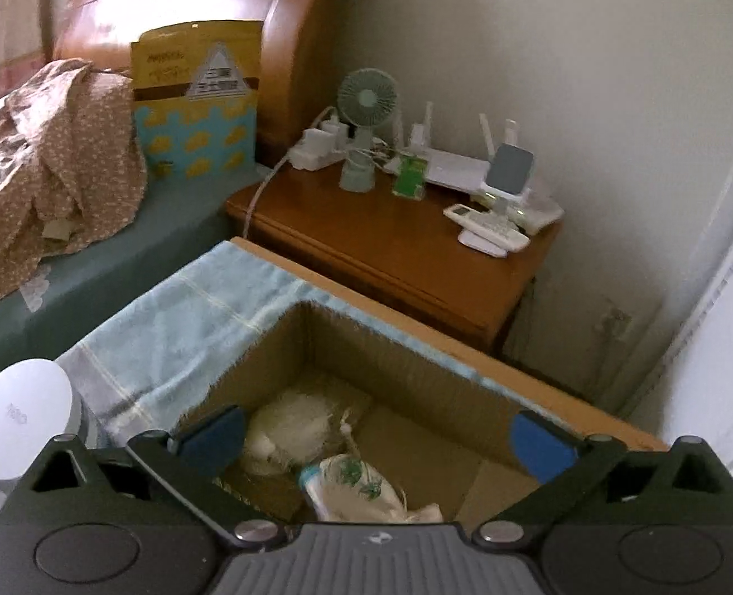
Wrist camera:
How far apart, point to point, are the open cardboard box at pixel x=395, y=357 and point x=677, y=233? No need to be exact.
68 centimetres

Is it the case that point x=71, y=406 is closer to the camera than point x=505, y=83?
yes

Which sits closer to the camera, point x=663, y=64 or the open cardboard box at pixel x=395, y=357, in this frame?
the open cardboard box at pixel x=395, y=357

